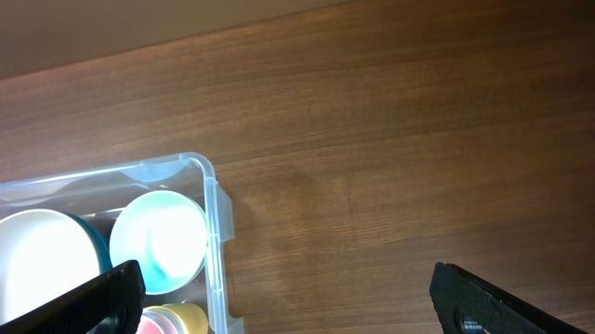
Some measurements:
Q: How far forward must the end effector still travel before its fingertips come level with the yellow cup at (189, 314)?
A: 16.7 cm
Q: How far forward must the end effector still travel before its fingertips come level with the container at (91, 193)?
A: 24.8 cm
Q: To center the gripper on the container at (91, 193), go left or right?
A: Left
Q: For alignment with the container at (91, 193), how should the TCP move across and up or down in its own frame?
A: Left 25.3 cm, down 11.3 cm
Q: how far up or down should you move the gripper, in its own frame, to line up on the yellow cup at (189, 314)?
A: Down 22.4 cm
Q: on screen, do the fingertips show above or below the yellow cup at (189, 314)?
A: Above
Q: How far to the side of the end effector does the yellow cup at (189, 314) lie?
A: Left 12.1 cm
